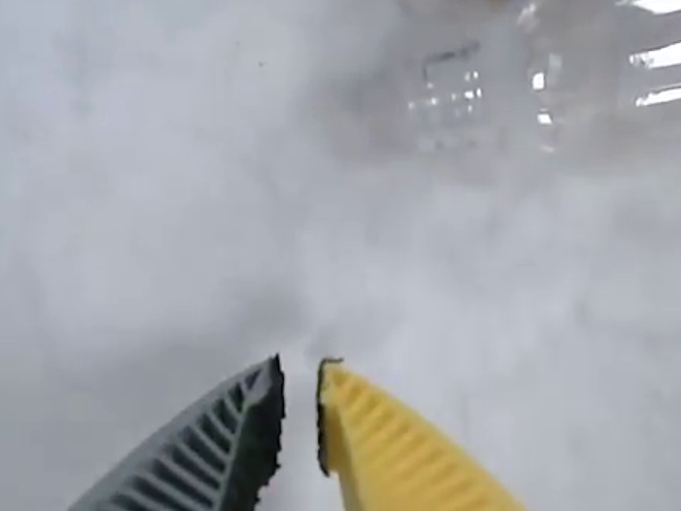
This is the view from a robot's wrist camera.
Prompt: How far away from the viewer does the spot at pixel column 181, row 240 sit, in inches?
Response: approximately 6.0 in

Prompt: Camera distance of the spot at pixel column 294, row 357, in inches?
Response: approximately 5.7 in

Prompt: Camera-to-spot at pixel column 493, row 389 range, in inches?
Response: approximately 5.6 in

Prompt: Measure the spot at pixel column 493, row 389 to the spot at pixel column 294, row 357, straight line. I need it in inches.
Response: approximately 1.6 in

